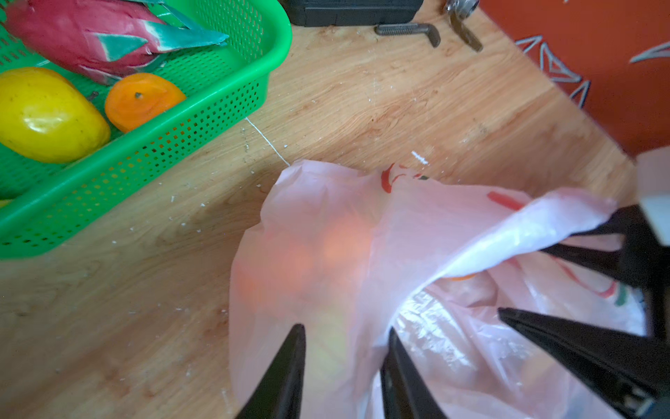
1. To bring the fruit located at (143, 95) within the gripper's grasp, should the gripper travel toward the camera image's right side?
no
2. To get closer to the fruit located at (143, 95), which way should the gripper slide sideways in the camera's view, left or right?
left
